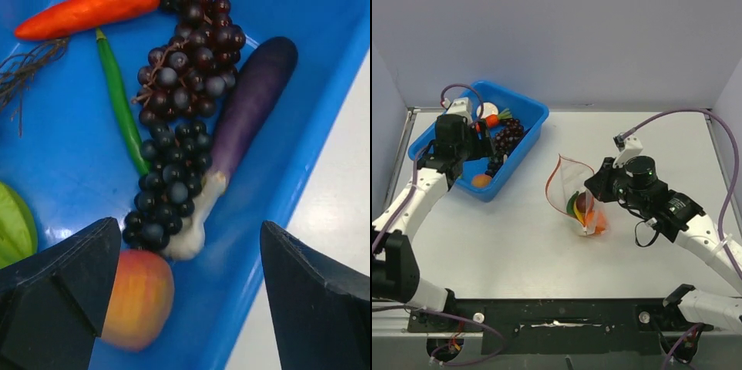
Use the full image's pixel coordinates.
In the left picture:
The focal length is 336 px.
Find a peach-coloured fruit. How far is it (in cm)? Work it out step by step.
Position in the image: (138, 300)
Opposite edges: (129, 350), (152, 253)
Span in pixels = √((152 - 129)² + (350 - 253)²) = 100 px
Physical span ≈ 7.1 cm
Distance from the camera = focal length · physical span / span in pixels = 336 · 7.1 / 100 = 23.9 cm
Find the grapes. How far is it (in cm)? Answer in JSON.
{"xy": [176, 146], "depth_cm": 29.9}
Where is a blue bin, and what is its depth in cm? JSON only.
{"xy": [60, 166], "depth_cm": 31.6}
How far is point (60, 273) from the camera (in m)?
0.089
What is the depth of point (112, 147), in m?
0.329
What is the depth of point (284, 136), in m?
0.273
